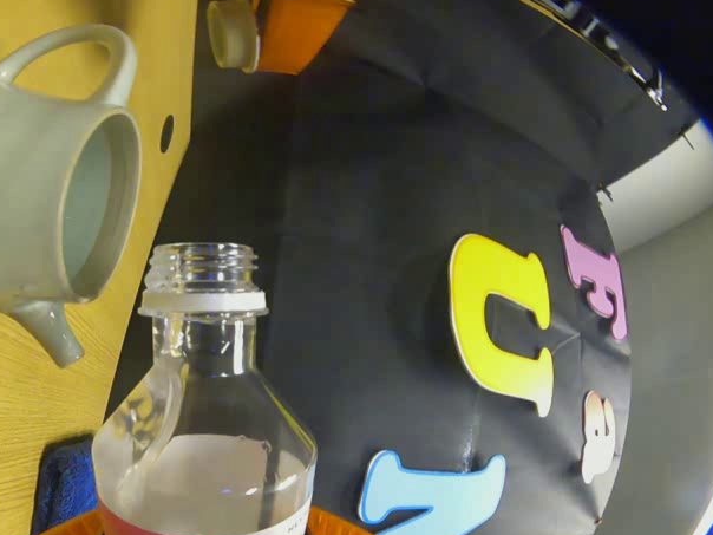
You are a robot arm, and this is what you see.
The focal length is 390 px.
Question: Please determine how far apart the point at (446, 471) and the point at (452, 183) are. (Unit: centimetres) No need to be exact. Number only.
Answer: 55

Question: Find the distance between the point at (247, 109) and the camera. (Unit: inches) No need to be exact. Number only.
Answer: 22

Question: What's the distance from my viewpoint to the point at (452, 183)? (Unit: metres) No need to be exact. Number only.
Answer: 0.70

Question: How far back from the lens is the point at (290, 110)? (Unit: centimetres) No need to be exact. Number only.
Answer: 59

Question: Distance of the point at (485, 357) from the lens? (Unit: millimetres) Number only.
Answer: 560

